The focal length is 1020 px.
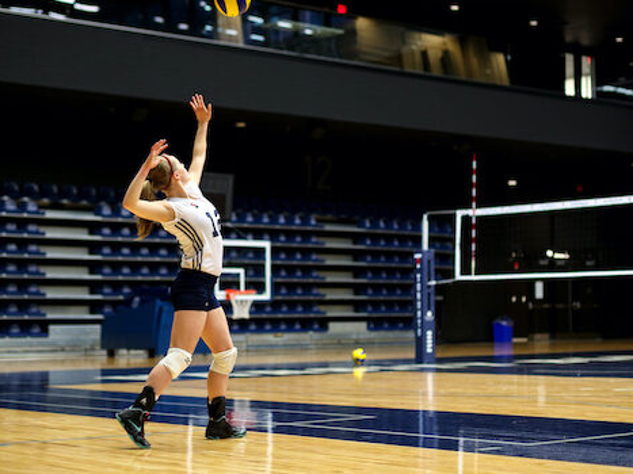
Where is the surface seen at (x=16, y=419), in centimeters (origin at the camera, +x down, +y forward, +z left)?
(110, 610, 180)

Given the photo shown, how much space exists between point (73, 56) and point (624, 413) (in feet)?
37.0

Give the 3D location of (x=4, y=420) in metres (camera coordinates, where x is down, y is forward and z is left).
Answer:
(1.09, 6.01, 1.85)

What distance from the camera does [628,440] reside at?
469 cm

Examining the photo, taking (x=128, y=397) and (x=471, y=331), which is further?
(x=471, y=331)

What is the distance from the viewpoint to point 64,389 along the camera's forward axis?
28.8 feet

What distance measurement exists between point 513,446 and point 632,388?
385 cm

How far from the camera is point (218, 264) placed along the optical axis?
4950 mm

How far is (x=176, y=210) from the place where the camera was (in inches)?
189

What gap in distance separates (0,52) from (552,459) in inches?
484

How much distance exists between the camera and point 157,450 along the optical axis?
4.61 metres

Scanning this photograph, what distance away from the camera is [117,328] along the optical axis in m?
16.3

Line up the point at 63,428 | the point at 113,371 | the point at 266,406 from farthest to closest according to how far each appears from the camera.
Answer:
1. the point at 113,371
2. the point at 266,406
3. the point at 63,428

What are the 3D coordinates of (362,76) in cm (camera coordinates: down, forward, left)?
(-284, 1796, -81)

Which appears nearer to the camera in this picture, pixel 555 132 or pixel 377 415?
pixel 377 415

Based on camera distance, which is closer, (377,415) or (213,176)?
(377,415)

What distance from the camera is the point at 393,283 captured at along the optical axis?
75.1 feet

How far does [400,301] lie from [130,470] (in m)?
19.1

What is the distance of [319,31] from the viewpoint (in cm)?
1767

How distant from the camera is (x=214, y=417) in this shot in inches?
195

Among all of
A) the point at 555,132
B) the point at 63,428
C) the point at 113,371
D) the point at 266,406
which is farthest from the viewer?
the point at 555,132

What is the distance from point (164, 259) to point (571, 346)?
7752mm

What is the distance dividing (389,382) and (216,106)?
831cm
